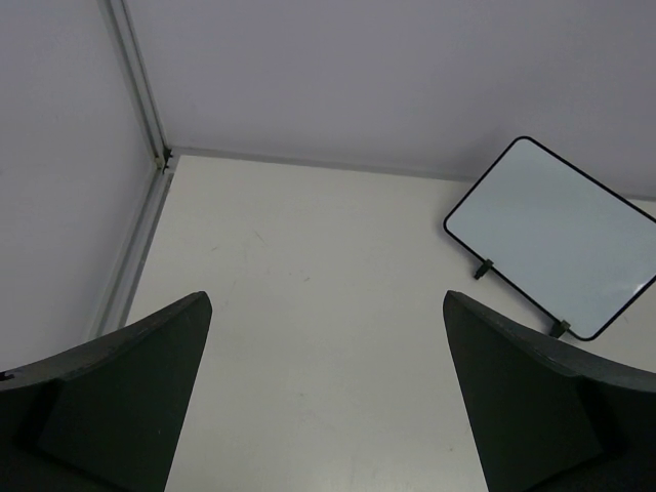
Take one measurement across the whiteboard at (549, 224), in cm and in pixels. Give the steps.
True size ≈ 29.4 cm
Edges: (486, 173), (638, 296)
Apparent size = √((638 - 486)² + (296 - 173)²) = 196 px
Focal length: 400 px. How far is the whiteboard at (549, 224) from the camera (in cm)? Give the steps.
Depth = focal length × true size / apparent size = 400 × 29.4 / 196 = 60.0 cm
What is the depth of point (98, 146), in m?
0.559
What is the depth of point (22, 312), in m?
0.430
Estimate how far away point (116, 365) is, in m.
0.085
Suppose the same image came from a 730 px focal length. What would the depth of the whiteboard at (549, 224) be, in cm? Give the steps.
Depth = focal length × true size / apparent size = 730 × 29.4 / 196 = 109.5 cm
